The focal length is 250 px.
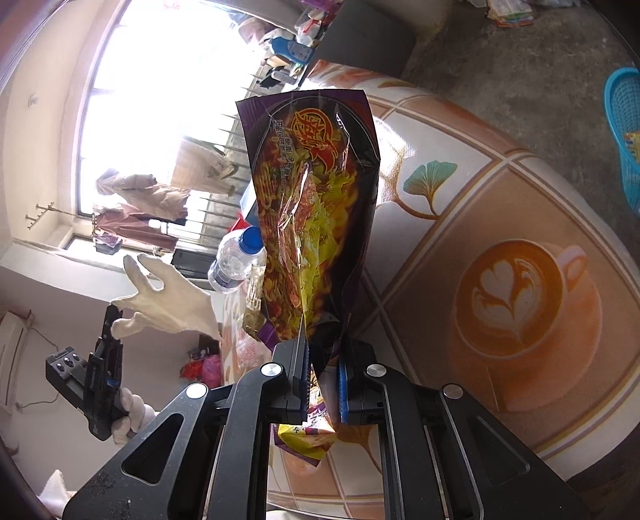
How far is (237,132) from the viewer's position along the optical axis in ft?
6.48

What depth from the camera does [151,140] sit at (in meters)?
1.71

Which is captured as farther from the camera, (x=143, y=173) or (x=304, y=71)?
(x=143, y=173)

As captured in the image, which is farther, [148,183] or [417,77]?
[148,183]

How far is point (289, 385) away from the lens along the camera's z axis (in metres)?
0.08

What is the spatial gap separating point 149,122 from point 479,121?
103.96 inches

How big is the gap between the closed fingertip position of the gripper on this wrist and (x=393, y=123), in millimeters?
159

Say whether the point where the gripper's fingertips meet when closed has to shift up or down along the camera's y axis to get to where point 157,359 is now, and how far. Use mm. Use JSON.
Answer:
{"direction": "down", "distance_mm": 660}

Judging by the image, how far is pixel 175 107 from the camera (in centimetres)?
160.6

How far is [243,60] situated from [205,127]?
2.354 feet

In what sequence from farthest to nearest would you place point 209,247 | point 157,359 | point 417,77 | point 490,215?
1. point 209,247
2. point 157,359
3. point 417,77
4. point 490,215

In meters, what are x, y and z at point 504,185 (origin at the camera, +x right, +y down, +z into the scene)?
(0.085, -0.037, 0.091)

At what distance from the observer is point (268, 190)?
105 mm

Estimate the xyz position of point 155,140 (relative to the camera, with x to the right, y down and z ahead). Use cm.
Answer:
(-165.1, -118.9, 173.0)

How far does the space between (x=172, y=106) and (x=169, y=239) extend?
1271mm

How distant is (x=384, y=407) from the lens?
6.2cm

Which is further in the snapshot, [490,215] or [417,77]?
[417,77]

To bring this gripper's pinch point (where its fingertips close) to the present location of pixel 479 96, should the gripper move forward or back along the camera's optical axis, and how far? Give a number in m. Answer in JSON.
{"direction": "forward", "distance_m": 0.385}

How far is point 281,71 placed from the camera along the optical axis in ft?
2.62

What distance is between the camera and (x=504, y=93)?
1.426 feet

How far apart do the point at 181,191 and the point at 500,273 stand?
85.71 inches

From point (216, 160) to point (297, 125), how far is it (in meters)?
2.36

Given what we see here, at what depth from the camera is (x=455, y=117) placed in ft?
0.41

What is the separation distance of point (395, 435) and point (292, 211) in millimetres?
86

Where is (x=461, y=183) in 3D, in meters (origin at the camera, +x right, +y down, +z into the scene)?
(0.070, -0.041, 0.110)

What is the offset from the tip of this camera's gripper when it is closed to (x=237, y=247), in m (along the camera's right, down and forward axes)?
(-0.114, -0.057, 0.167)

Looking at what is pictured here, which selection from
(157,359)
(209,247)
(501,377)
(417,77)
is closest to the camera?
(501,377)
